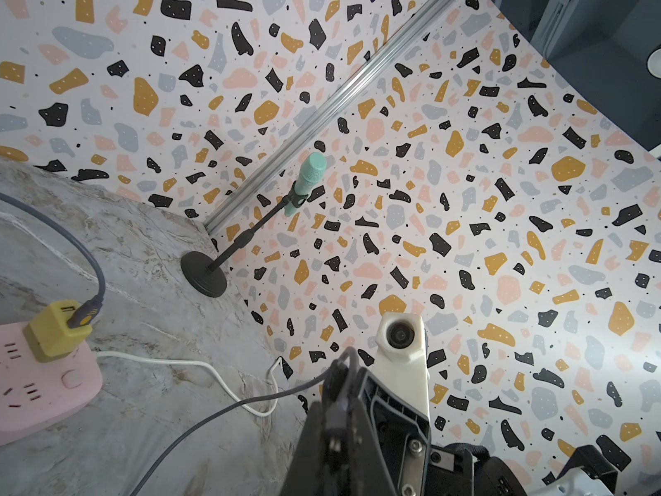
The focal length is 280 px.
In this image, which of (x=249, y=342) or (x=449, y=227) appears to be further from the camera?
(x=449, y=227)

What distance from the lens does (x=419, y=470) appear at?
0.442 feet

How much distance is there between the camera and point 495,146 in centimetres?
66.3

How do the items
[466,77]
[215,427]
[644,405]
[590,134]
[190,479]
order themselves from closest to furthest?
[190,479] → [215,427] → [644,405] → [590,134] → [466,77]

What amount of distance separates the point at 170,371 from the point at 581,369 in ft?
2.504

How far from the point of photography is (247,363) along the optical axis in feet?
1.873

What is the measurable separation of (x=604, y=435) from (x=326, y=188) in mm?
766

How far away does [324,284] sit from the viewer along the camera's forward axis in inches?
28.36

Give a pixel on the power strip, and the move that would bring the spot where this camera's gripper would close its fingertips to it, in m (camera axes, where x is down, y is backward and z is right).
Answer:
[5,386], offset (0.059, -0.146, -0.284)

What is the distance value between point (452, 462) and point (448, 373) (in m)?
0.523

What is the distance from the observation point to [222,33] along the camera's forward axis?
497 millimetres

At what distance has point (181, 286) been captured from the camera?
21.71 inches

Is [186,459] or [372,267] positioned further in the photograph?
[372,267]

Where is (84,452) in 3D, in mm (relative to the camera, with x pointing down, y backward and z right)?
(195, -277, -250)

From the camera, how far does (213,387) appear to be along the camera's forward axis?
0.460 m

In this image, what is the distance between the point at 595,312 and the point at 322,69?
77.4 cm

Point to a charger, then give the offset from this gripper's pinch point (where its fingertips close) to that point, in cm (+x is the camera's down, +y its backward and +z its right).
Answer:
(58, 327), offset (1.7, -17.0, -25.9)

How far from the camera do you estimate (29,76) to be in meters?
0.397

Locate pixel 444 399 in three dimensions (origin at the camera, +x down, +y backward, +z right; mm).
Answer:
(318, -608, 254)
